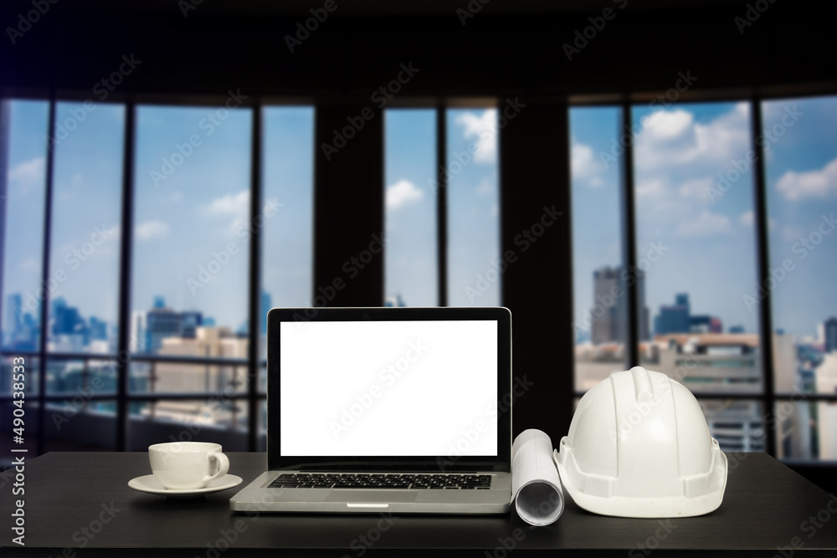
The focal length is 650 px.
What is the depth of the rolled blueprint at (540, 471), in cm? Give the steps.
Edge pixels: (536, 429), (538, 526)
Physical span ~ 15.0 cm
Apparent span = sqrt((538 - 536)**2 + (526 - 429)**2) = 97 px
Depth = focal length * physical span / apparent span = 650 * 15.0 / 97 = 100.5 cm
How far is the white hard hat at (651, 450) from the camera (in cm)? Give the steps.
Edge pixels: (554, 458), (727, 458)
Physical span ~ 26.7 cm
Apparent span = 727 - 554 = 173 px
Depth = focal length * physical span / apparent span = 650 * 26.7 / 173 = 100.3 cm
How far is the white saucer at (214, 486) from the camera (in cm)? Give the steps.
Edge pixels: (127, 484), (240, 484)
Physical span ~ 19.4 cm
Apparent span = 240 - 127 = 113 px
Depth = focal length * physical span / apparent span = 650 * 19.4 / 113 = 111.6 cm
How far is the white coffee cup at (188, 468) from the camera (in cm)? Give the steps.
Edge pixels: (150, 465), (229, 465)
Physical span ~ 13.5 cm
Apparent span = 229 - 150 = 79 px
Depth = focal length * physical span / apparent span = 650 * 13.5 / 79 = 111.1 cm
